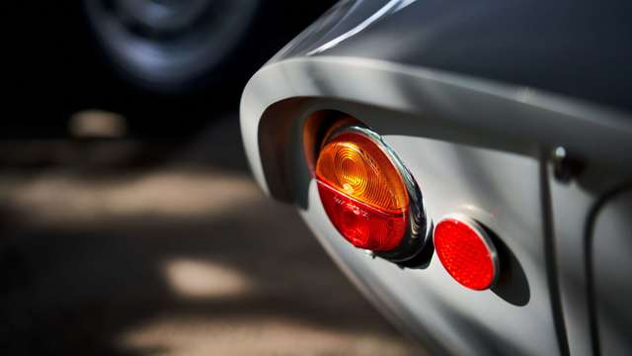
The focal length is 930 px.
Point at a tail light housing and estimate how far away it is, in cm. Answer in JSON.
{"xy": [372, 197], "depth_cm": 60.9}
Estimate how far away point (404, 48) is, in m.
0.569
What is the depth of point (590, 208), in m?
0.509
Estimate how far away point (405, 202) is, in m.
0.597
